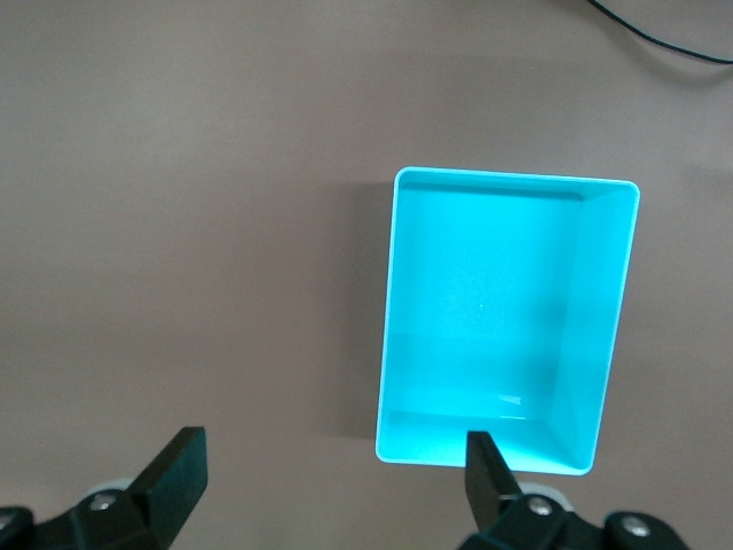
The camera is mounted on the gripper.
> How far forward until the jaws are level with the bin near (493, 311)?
39.3 centimetres.
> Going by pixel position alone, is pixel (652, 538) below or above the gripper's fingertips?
Below.
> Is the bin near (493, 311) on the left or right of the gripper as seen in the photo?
Right.
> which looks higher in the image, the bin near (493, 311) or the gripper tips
The bin near (493, 311).
